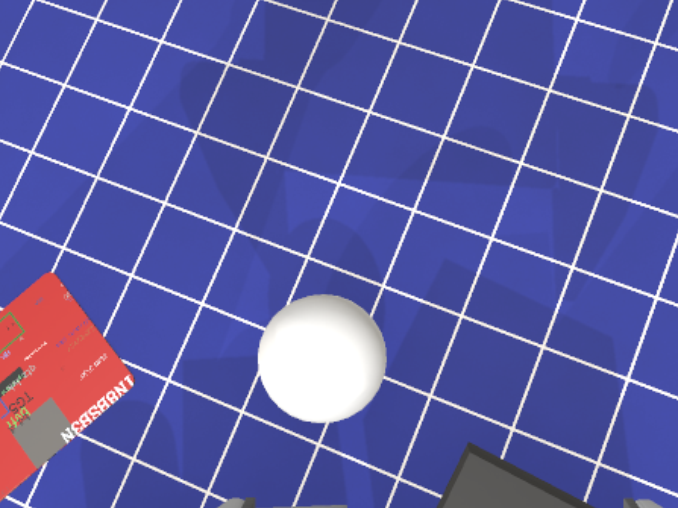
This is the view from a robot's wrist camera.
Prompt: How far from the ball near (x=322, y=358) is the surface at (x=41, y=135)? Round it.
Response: 6 inches

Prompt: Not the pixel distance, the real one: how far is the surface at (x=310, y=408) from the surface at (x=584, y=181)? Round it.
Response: 5 inches

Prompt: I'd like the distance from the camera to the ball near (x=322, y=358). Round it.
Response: 8 inches

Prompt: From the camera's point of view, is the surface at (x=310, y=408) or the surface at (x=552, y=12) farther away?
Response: the surface at (x=552, y=12)

